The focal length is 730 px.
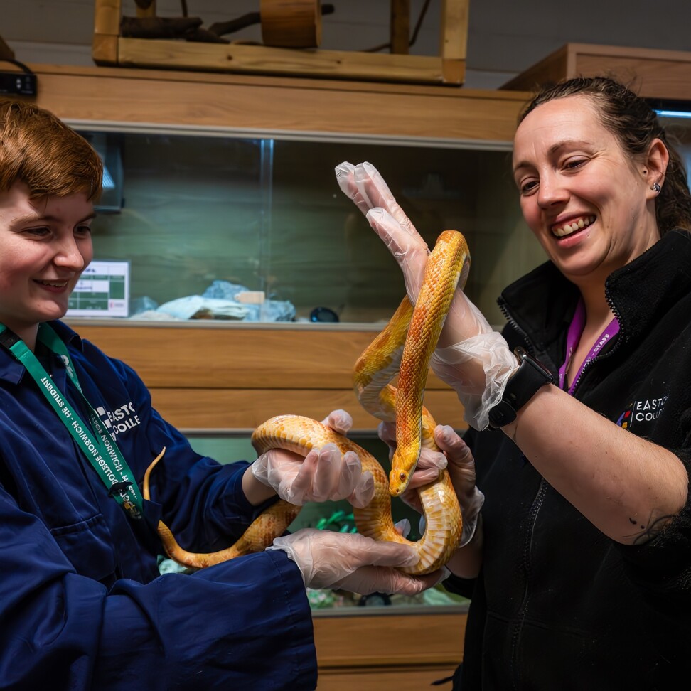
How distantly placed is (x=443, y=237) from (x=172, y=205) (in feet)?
6.27

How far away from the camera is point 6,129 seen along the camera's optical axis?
1070mm

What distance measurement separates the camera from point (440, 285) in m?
1.00

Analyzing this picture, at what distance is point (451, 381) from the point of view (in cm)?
106

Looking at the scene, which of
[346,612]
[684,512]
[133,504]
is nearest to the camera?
[684,512]

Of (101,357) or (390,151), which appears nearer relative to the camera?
(101,357)

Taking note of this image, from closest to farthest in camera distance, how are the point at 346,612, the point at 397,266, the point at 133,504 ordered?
the point at 133,504 < the point at 346,612 < the point at 397,266

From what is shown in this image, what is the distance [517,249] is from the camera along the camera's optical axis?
9.34 feet

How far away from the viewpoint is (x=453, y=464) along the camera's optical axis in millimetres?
1329

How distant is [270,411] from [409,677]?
3.32 ft

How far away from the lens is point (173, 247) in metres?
2.75

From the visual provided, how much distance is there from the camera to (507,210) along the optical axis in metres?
2.87

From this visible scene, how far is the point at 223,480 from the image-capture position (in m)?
1.36

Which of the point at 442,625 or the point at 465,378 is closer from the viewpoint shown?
the point at 465,378

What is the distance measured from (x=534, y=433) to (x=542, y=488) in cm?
37

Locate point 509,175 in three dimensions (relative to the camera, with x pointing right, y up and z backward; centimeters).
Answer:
(60, 63, -270)

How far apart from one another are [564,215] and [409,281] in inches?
15.8

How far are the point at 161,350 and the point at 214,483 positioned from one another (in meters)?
1.15

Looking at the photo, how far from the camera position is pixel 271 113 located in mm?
2461

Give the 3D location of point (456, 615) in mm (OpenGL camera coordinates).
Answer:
(375, -918, -2488)

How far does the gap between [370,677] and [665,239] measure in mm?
1862

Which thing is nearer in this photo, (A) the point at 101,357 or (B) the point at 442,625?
(A) the point at 101,357

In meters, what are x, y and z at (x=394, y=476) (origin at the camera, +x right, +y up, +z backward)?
(0.08, -0.20, -1.13)
